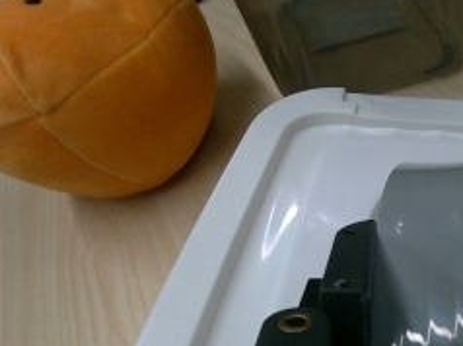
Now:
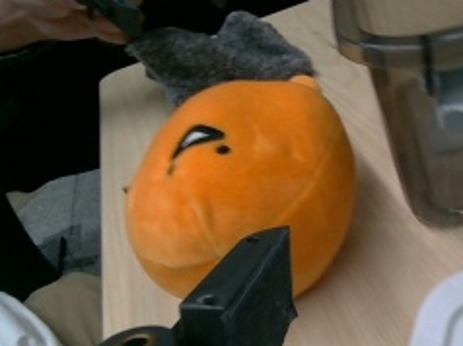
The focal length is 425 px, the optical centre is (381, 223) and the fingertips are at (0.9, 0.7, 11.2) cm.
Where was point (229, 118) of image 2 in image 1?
out of view
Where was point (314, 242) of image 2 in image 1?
[157, 102]
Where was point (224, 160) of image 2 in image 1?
[34, 10]
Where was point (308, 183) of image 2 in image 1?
[140, 42]
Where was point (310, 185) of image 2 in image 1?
[143, 44]
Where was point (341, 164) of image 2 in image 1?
[185, 32]
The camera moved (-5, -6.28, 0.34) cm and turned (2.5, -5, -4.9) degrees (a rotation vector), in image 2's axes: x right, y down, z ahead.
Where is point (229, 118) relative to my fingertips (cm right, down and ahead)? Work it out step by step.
Same point in image 1: out of view, so can't triangulate
Depth ≈ 20.0 cm
Right of the camera = (x − centre x) × depth ÷ focal length = (229 − 381) × 20.0 ÷ 425 = -7.2 cm
Down from the camera = (y − centre y) × depth ÷ focal length = (118 − 223) × 20.0 ÷ 425 = -4.9 cm
From the fingertips = (right, down, depth) − fingertips = (-7.2, -4.9, 20.0) − (0.9, 0.7, 11.2) = (-8.1, -5.6, 8.8) cm
Would closing now pinch that exact spot? no
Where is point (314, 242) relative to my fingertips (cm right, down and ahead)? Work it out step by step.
Same point in image 1: (157, 102)
Lens distortion: small
Corrected for the turn = (157, 102) rotated by (-2.5, 5, 4.9) degrees = (214, 110)
Parallax in y = 110 − 242 = -132 px
Pixels from centre = 110 − 223 = -113 px
Depth = (focal length × move down − pixels from centre × move ahead) ÷ parallax = (425 × (-6.28) − (-113) × 0.34) ÷ (-132) = (-2669 − (-38.42)) ÷ (-132) = -2630.58 ÷ (-132) = 19.9 cm
Right of the camera = (x − centre x) × depth ÷ focal length = (314 − 381) × 19.9 ÷ 425 = -3.1 cm
Down from the camera = (y − centre y) × depth ÷ focal length = (242 − 223) × 19.9 ÷ 425 = 0.9 cm
From the fingertips = (right, down, depth) − fingertips = (-3.1, 0.9, 19.9) − (0.9, 0.7, 11.2) = (-4.0, 0.2, 8.7) cm
Would closing now pinch that exact spot? no
